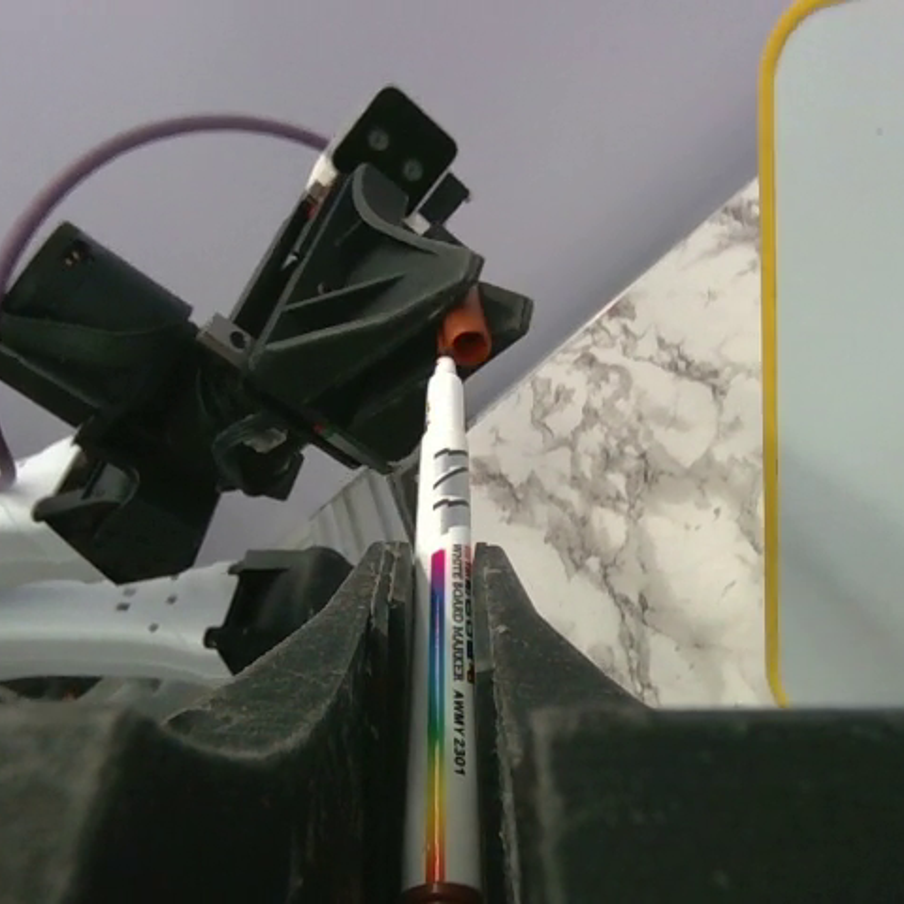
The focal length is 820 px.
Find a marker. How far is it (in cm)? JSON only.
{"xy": [443, 776], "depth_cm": 9.8}
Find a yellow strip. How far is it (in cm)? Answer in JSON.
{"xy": [771, 272], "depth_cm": 28.8}
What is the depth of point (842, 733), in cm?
3.2
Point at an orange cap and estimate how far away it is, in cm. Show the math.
Pixel: (466, 334)
Opposite edges: (465, 294), (465, 366)
Size in pixels = 366 - 294 = 72 px
Actual size ≈ 1.8 cm
Distance = focal length * actual size / size in pixels = 820 * 1.8 / 72 = 20.5 cm
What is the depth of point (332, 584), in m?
0.465
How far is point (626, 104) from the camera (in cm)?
67.1
